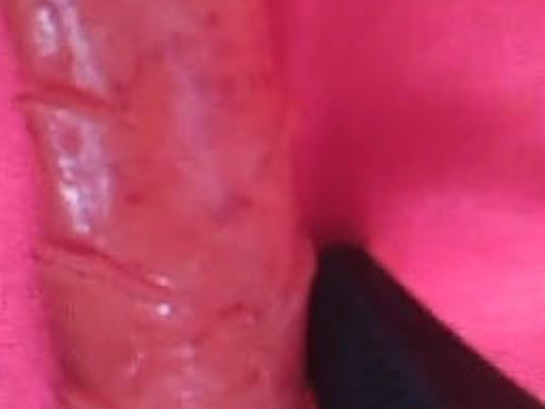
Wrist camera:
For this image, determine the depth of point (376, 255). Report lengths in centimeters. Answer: The camera is 12.7 centimetres from point (376, 255).
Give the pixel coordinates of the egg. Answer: I don't see the egg anywhere in the frame.
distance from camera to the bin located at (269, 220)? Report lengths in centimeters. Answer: I can't find the bin in this picture.
